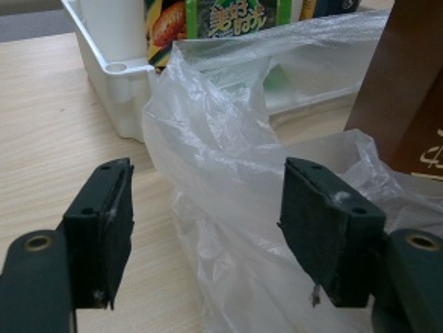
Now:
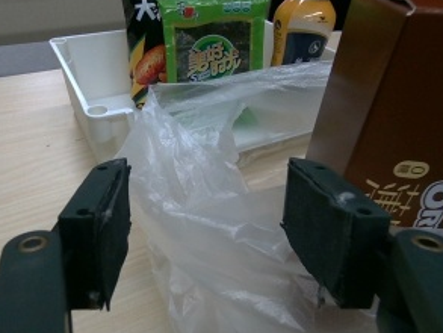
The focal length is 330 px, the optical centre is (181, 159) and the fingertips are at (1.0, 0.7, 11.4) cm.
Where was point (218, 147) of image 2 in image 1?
[249, 104]
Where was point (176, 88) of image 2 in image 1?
[201, 45]
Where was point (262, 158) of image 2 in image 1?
[289, 122]
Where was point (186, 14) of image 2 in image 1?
out of view
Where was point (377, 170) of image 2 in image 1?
out of view
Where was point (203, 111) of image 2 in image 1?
[231, 69]
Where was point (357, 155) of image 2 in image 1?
[431, 100]
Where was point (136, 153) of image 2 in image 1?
[163, 109]
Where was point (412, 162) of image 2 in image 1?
out of view
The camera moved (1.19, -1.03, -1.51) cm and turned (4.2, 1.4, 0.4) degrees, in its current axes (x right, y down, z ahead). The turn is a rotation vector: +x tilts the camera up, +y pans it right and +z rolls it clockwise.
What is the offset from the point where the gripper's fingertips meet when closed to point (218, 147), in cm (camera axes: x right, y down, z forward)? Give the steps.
Same point in image 1: (249, 104)
Lens distortion: small
With the camera's turn undone = (249, 104) rotated by (-4.2, -1.4, -0.4) degrees = (240, 128)
Parallax in x = 240 - 218 = 22 px
Pixels from centre = 240 - 181 = 59 px
Depth = (focal length × move right - pixels from centre × move ahead) / parallax = (330 × 1.19 - 59 × (-1.51)) / 22 = (392.7 - (-89.09)) / 22 = 481.79 / 22 = 21.9 cm
Right of the camera = (x - centre x) × depth / focal length = (218 - 181) × 21.9 / 330 = 2.5 cm
Down from the camera = (y - centre y) × depth / focal length = (147 - 159) × 21.9 / 330 = -0.8 cm
Offset = (right, down, depth) - fingertips = (2.5, -0.8, 21.9) - (1.0, 0.7, 11.4) = (1.5, -1.5, 10.5) cm
Is that point where the fingertips would close? no
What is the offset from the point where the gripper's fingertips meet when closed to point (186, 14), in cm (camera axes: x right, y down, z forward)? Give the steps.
Same point in image 1: out of view, so can't triangulate
Estimated depth ≈ 33.1 cm
Right of the camera = (x - centre x) × depth / focal length = (186 - 181) × 33.1 / 330 = 0.5 cm
Down from the camera = (y - centre y) × depth / focal length = (14 - 159) × 33.1 / 330 = -14.5 cm
Offset = (right, down, depth) - fingertips = (0.5, -14.5, 33.1) - (1.0, 0.7, 11.4) = (-0.5, -15.2, 21.7) cm
Is that point where the fingertips would close? no
